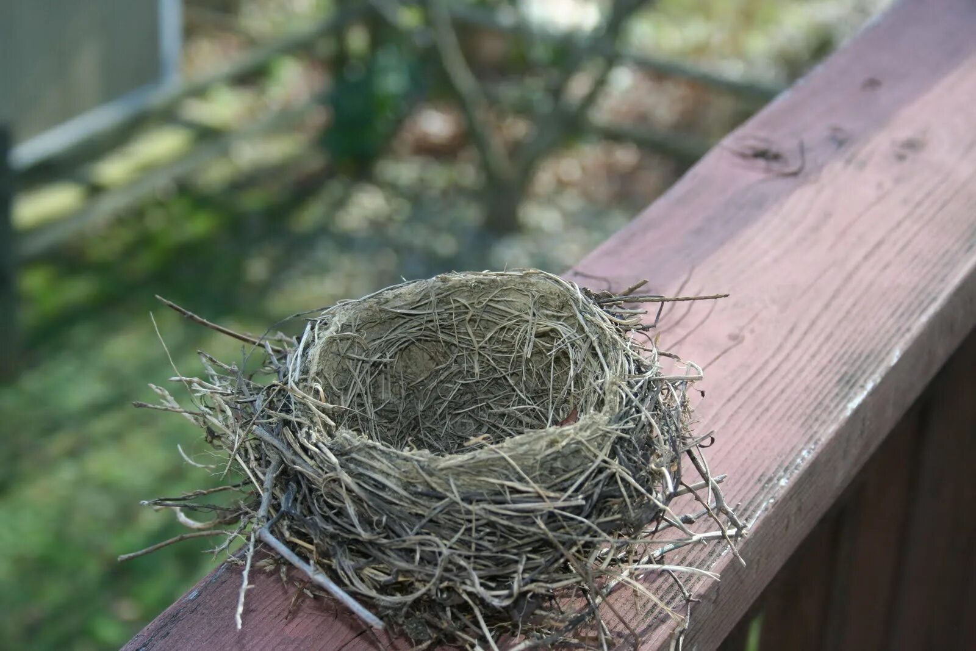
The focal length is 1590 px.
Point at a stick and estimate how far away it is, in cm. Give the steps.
Location: (217, 327)
Edge pixels: (156, 297), (283, 351)
Span in pixels = √((283 - 156)² + (351 - 297)²) = 138 px
Physical span ≈ 4.1 cm
Depth = focal length × physical span / span in pixels = 1590 × 4.1 / 138 = 47.2 cm
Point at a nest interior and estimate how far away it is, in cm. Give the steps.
Location: (461, 360)
Edge pixels: (305, 372), (624, 351)
Span in pixels = √((624 - 305)² + (372 - 351)²) = 320 px
Physical span ≈ 10.1 cm
Depth = focal length × physical span / span in pixels = 1590 × 10.1 / 320 = 50.2 cm
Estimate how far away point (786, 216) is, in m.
0.531
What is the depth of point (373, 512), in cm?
40.8
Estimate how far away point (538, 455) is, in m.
0.414
